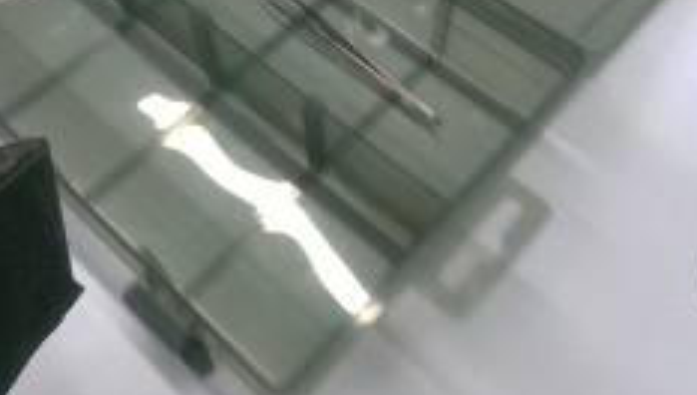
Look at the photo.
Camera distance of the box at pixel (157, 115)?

227 mm from the camera.

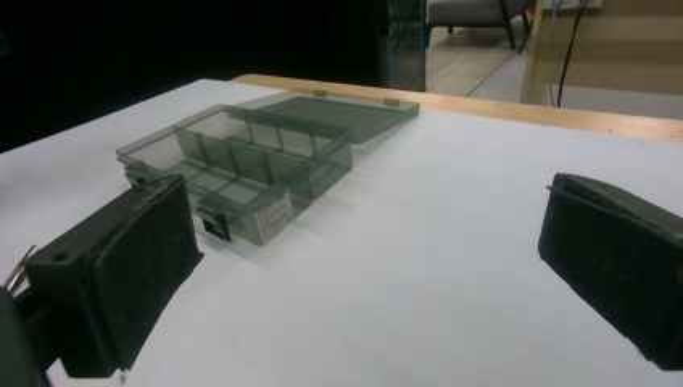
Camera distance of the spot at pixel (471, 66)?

2654 mm from the camera.

